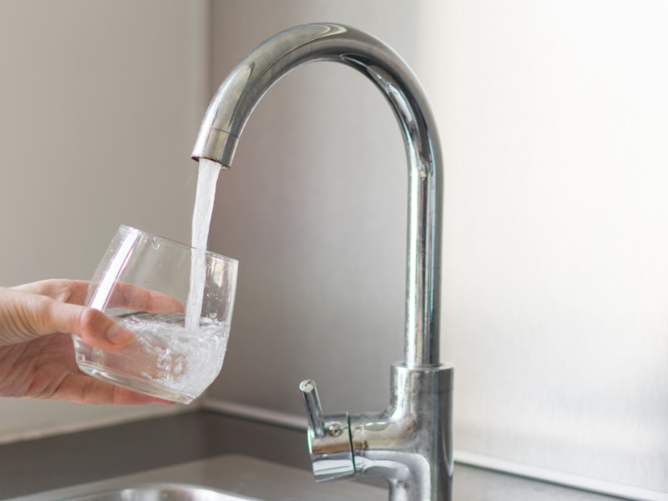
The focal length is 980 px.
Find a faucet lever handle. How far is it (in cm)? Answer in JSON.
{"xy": [312, 407], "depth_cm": 70.1}
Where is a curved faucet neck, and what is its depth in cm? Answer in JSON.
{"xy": [412, 134], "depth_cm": 72.9}
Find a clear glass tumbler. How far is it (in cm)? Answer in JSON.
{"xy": [162, 315], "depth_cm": 63.4}
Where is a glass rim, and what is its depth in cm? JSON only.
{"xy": [181, 245], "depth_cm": 64.4}
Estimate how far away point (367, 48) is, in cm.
69.0
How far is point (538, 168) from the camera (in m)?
0.925
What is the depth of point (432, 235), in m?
0.725
